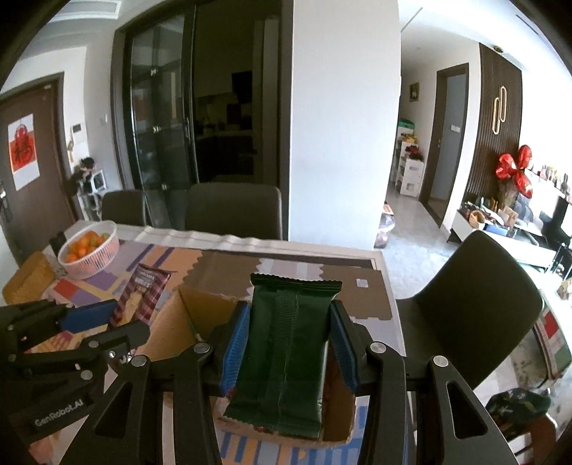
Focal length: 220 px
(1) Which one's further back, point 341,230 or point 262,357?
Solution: point 341,230
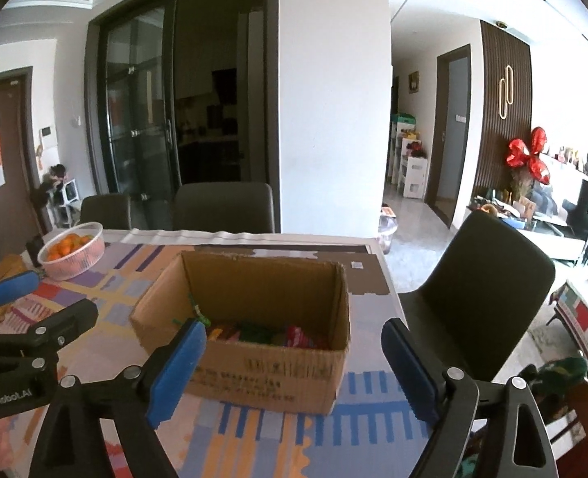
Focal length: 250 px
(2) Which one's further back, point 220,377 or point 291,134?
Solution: point 291,134
